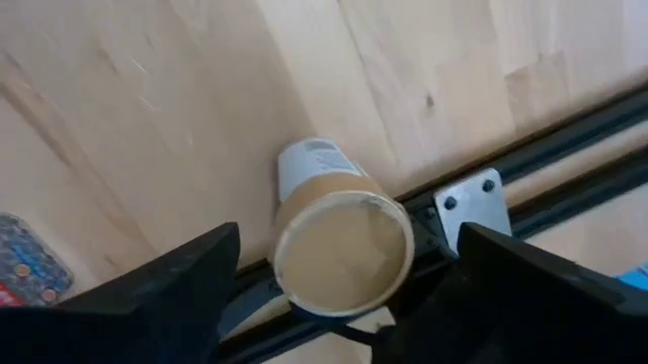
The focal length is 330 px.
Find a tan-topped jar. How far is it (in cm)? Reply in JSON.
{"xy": [342, 248], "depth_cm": 13.3}
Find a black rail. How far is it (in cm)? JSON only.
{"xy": [543, 152], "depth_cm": 23.9}
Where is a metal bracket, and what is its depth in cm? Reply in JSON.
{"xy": [471, 202], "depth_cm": 23.5}
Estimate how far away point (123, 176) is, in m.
0.217
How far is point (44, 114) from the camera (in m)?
0.199
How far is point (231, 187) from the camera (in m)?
0.230
